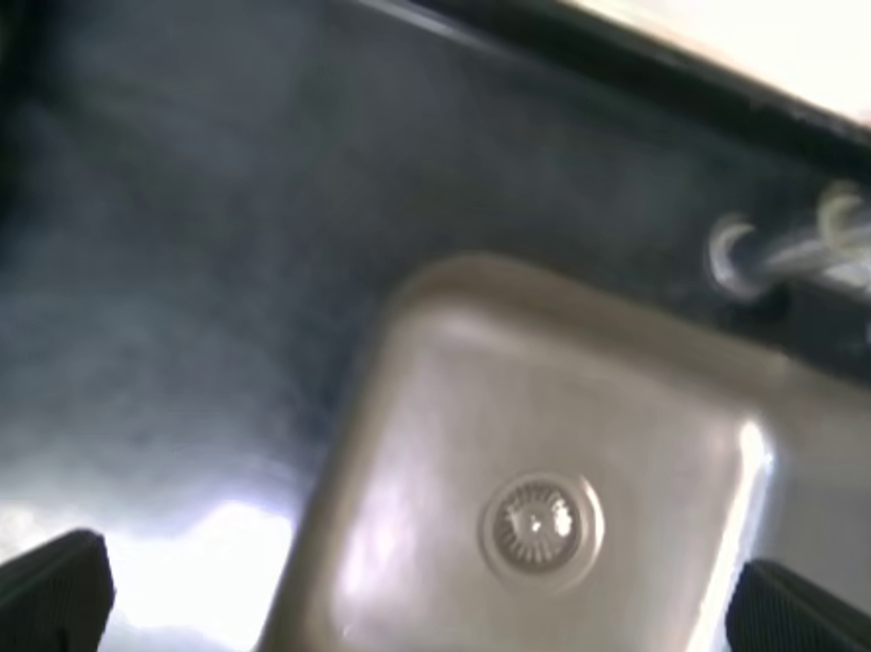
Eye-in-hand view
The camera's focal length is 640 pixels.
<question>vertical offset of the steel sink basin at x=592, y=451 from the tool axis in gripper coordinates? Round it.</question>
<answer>down: 19 cm</answer>
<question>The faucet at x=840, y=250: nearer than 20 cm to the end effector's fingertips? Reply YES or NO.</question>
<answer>NO</answer>
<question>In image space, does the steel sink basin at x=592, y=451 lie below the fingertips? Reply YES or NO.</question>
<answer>NO</answer>
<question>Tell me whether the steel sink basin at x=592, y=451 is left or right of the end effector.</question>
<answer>right</answer>
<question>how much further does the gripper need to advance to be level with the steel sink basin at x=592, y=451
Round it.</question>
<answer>28 cm</answer>
